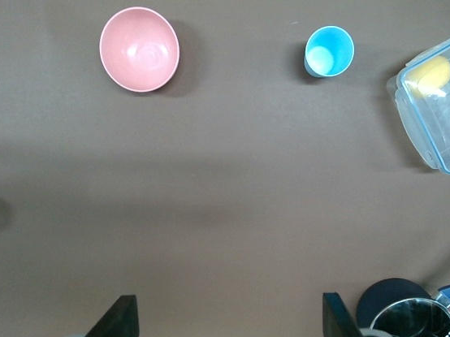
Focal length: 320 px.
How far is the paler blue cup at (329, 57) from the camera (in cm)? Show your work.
True span: about 8.2 cm
Edges: (329, 26), (329, 76)
Span in pixels = 76 - 26 = 50 px
Distance = focal length * true span / span in pixels = 320 * 8.2 / 50 = 52.5 cm
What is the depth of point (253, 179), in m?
0.609
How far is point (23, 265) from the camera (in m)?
0.648
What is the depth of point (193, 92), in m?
0.580
